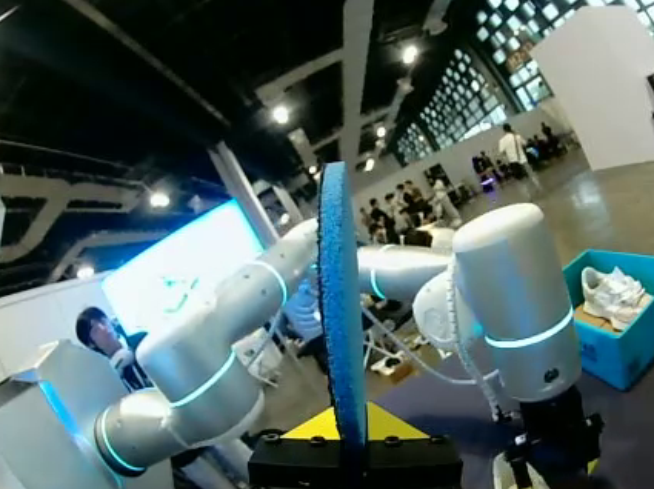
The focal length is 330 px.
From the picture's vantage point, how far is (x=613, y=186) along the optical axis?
3.207 m

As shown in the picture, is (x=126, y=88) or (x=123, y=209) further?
(x=123, y=209)

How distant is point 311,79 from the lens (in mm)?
5979

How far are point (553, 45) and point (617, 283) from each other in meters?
5.851

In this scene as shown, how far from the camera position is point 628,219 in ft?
7.387

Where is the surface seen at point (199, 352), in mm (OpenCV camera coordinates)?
(-163, 131, 369)

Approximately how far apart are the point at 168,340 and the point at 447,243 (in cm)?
215.7

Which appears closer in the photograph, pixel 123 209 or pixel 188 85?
pixel 188 85

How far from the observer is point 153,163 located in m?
5.662

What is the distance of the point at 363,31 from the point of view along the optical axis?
519.9cm

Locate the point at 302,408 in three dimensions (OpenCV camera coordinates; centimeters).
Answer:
(-28.6, 169.6, 307.2)

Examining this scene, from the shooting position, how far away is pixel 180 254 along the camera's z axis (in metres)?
1.852

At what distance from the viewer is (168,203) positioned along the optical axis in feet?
20.384

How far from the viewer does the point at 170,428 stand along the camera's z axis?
1.153ft

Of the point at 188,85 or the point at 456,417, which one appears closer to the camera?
the point at 456,417

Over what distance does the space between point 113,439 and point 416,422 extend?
0.729 m

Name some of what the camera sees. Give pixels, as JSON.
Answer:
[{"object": "insole", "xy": [339, 308]}]

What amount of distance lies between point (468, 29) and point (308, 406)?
8173 millimetres
